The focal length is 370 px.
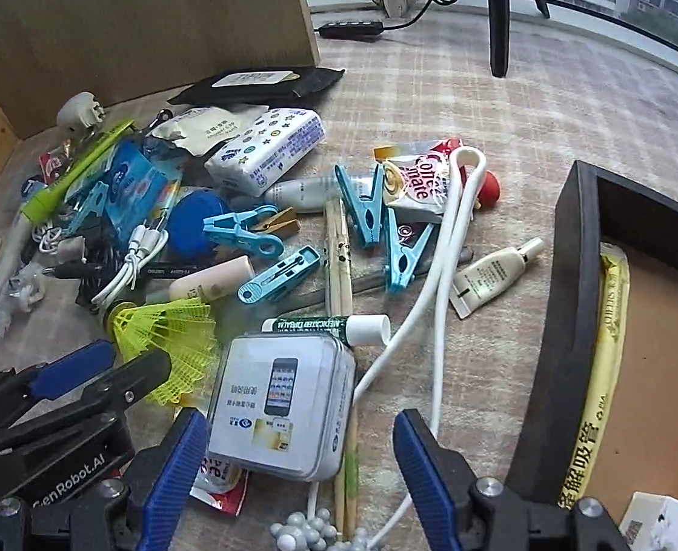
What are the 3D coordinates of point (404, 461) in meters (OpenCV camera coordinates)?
(0.021, 0.054, 0.100)

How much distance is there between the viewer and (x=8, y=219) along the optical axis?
34.9 centimetres

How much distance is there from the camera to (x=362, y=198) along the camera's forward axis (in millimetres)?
226

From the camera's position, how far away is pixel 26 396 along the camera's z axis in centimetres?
13.6

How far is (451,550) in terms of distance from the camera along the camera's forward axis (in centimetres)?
6.0

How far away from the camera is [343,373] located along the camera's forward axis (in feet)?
0.54

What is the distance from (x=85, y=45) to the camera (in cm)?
31.0

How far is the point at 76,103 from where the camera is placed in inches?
12.92

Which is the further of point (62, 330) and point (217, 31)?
point (217, 31)

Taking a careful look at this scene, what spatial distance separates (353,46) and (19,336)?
0.44 m

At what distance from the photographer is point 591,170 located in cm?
17.3

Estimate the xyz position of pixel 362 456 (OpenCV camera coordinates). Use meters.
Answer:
(0.014, 0.093, 0.176)

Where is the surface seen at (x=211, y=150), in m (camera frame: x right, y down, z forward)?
(-0.096, -0.099, 0.267)

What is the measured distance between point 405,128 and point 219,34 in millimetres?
213

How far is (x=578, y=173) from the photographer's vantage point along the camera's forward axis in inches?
6.81

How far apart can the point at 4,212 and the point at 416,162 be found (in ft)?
1.73

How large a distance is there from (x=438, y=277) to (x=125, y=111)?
0.41 meters

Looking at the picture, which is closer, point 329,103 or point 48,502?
point 48,502

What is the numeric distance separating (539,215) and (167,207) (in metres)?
0.26

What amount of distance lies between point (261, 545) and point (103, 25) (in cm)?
50.9

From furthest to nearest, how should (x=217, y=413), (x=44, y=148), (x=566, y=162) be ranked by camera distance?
(x=44, y=148)
(x=566, y=162)
(x=217, y=413)

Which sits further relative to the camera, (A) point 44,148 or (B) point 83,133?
(A) point 44,148

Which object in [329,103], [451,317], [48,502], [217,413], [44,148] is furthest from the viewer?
[44,148]
